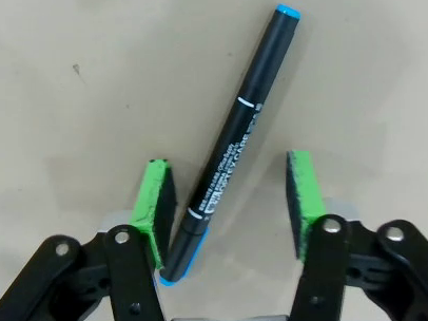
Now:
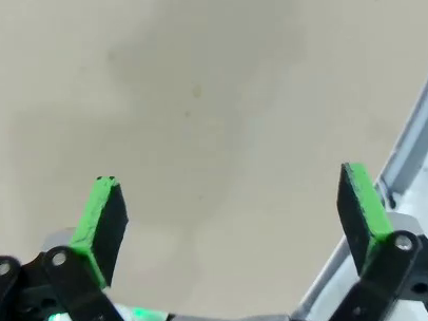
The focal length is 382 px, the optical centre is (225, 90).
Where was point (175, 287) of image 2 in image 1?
out of view
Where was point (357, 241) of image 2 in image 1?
on the gripper
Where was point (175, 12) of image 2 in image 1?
hidden
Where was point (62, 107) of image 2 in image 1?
out of view
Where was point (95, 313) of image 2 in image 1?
on the gripper
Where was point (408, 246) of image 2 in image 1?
on the gripper
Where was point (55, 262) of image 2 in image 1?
on the gripper
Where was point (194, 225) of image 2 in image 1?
out of view
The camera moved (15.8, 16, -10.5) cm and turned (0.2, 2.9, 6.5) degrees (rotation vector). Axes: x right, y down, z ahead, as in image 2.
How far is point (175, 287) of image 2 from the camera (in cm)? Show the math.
Same point in image 1: out of view, so can't triangulate
Estimated depth ≈ 40.2 cm
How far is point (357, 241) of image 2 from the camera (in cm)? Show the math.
Same point in image 1: it moves with the camera, so can't triangulate
Estimated depth ≈ 10.7 cm
